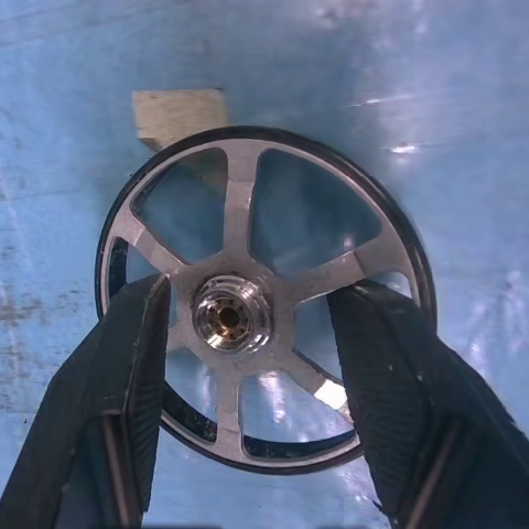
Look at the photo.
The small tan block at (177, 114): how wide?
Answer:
roughly 12 mm
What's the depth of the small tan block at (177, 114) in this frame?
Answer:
roughly 113 mm
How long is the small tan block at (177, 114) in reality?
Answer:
roughly 25 mm
